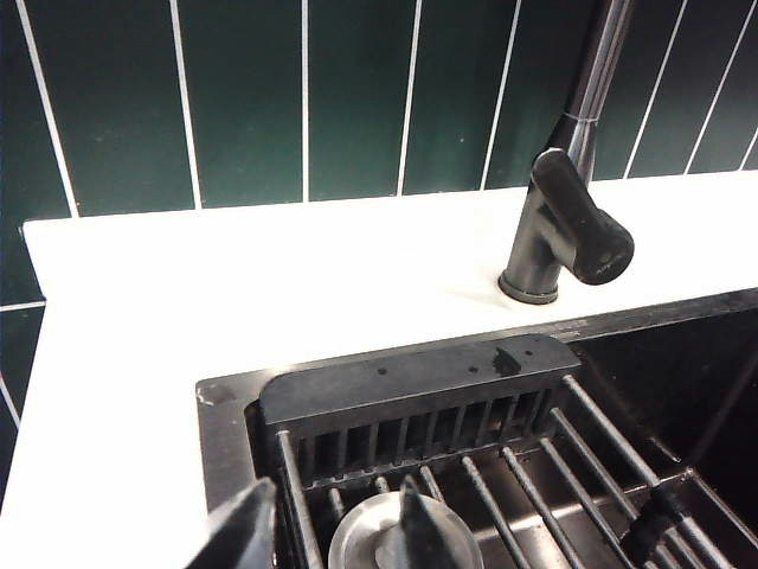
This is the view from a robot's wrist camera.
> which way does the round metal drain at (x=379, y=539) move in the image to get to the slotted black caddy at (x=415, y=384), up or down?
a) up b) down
a
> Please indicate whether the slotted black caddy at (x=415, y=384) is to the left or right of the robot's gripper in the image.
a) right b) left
a
